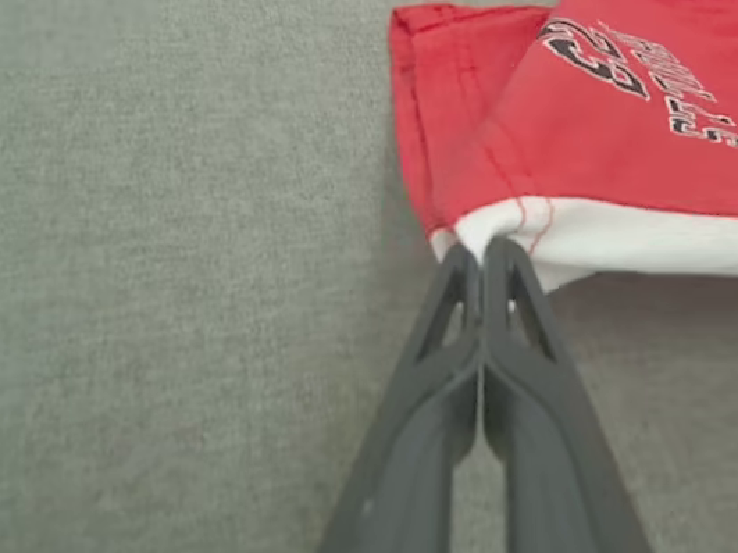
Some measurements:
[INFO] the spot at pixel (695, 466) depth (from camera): 5.2 inches.
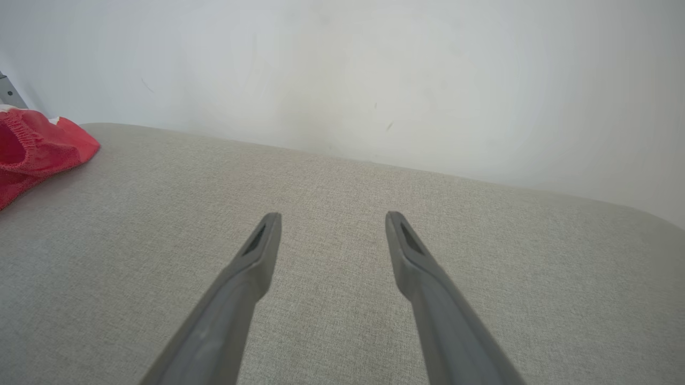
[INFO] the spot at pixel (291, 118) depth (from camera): 21.1 inches.
